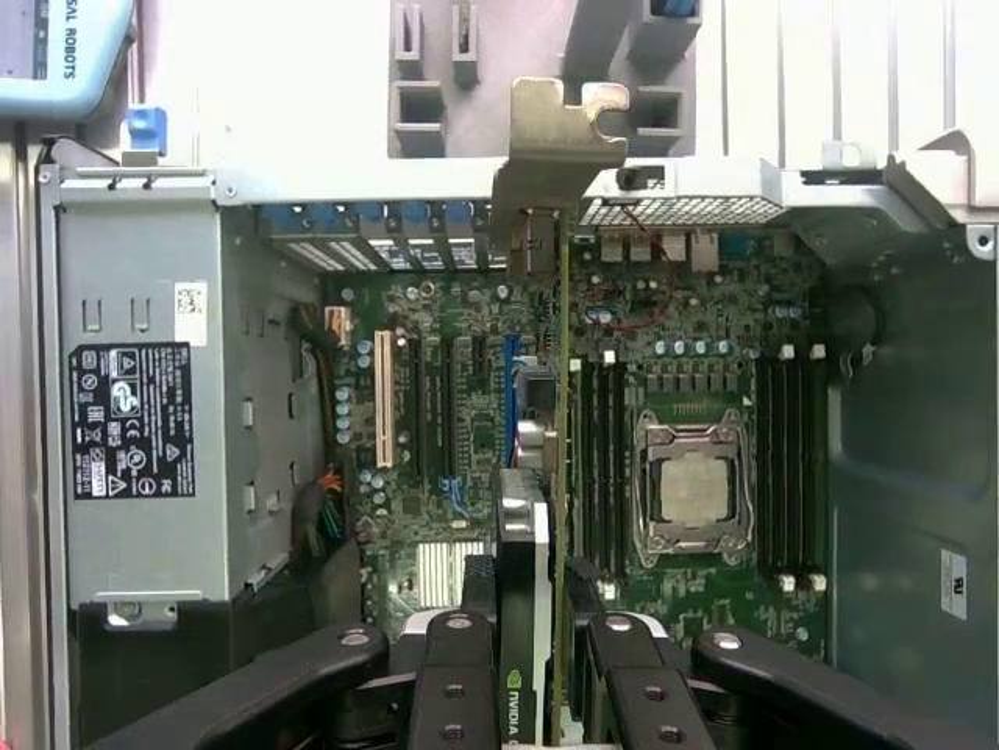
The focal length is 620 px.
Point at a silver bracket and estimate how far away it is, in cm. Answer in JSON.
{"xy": [559, 149], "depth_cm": 11.9}
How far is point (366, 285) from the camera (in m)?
0.399
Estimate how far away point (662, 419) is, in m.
0.400
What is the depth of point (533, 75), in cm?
41.3
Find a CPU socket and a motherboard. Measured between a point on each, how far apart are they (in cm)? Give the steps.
CPU socket: at (692, 467), depth ≈ 39.4 cm
Motherboard: at (695, 363), depth ≈ 40.0 cm
Difference in the image plane ≈ 6.8 cm
Depth difference = 40.0 - 39.4 = 0.6 cm
Total distance = sqrt(difference in the image plane^2 + depth difference^2) = sqrt(6.8^2 + 0.6^2) = 6.8 cm
